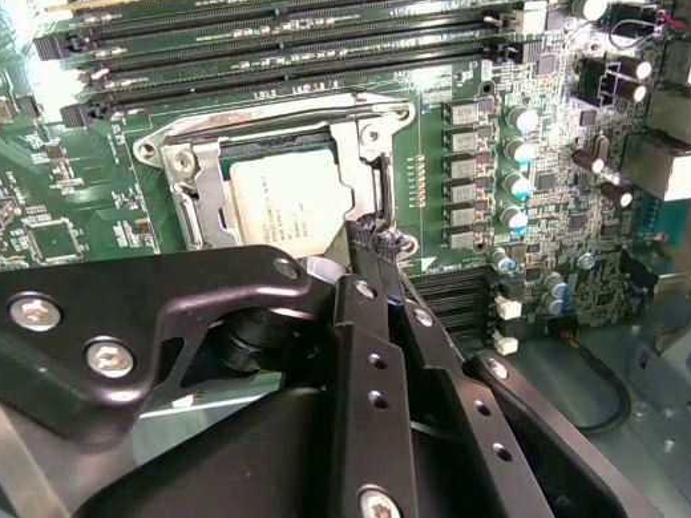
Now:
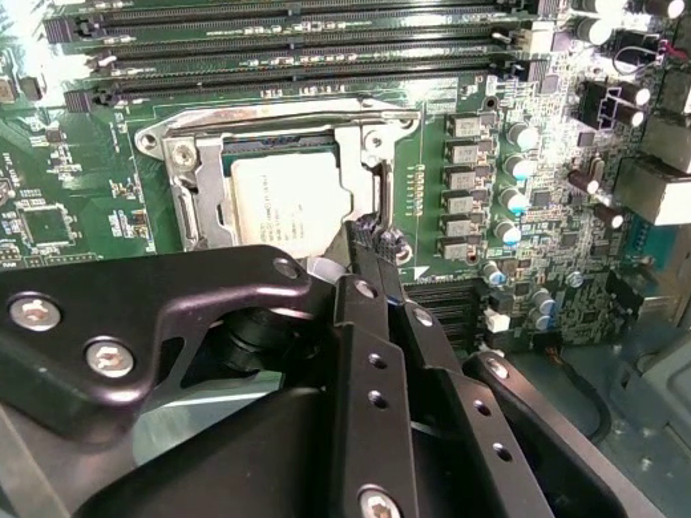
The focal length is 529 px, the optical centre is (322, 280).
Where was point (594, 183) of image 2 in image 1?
[599, 162]
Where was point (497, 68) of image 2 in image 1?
[491, 52]
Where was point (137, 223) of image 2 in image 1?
[142, 232]
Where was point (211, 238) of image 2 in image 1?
[216, 242]
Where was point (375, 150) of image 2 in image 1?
[373, 144]
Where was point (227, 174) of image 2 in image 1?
[227, 178]
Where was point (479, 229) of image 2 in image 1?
[484, 216]
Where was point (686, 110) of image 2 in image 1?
[690, 81]
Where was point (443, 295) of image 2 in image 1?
[452, 285]
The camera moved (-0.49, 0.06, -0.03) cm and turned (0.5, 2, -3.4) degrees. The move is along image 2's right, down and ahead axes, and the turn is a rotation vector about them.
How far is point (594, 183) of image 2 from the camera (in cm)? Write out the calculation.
Same point in image 1: (599, 162)
Lens distortion: small
With the camera's turn undone = (599, 162) rotated by (-0.5, -2, 3.4) degrees = (582, 185)
Parallax in x = 582 − 594 = -12 px
Pixels from centre = 582 − 322 = 260 px
Depth = (focal length × move right − pixels from centre × move ahead) ÷ parallax = (529 × (-0.49) − 260 × (-0.03)) ÷ (-12) = (-259.21 − (-7.8)) ÷ (-12) = -251.41 ÷ (-12) = 21.0 cm
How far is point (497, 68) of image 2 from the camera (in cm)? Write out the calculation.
Same point in image 1: (491, 52)
Lens distortion: small
With the camera's turn undone = (491, 52) rotated by (-0.5, -2, 3.4) degrees = (483, 70)
Parallax in x = 483 − 497 = -14 px
Pixels from centre = 483 − 322 = 161 px
Depth = (focal length × move right − pixels from centre × move ahead) ÷ parallax = (529 × (-0.49) − 161 × (-0.03)) ÷ (-14) = (-259.21 − (-4.83)) ÷ (-14) = -254.38 ÷ (-14) = 18.2 cm
